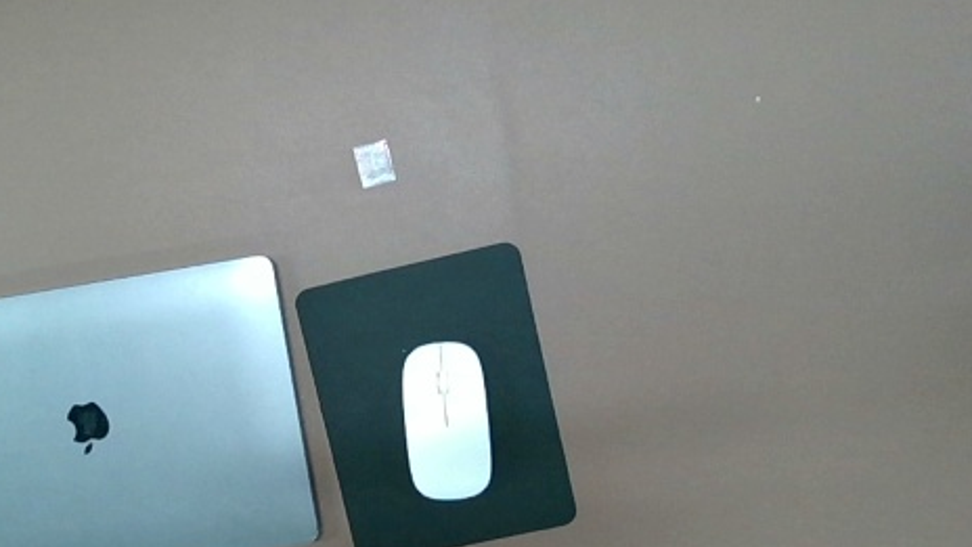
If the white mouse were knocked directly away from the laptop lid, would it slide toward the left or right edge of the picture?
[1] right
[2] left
[1]
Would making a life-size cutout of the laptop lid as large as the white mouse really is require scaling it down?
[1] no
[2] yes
[2]
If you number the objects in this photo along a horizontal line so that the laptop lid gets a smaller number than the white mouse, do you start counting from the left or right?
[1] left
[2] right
[1]
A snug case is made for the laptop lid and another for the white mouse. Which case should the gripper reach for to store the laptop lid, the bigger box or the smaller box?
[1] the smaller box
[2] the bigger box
[2]
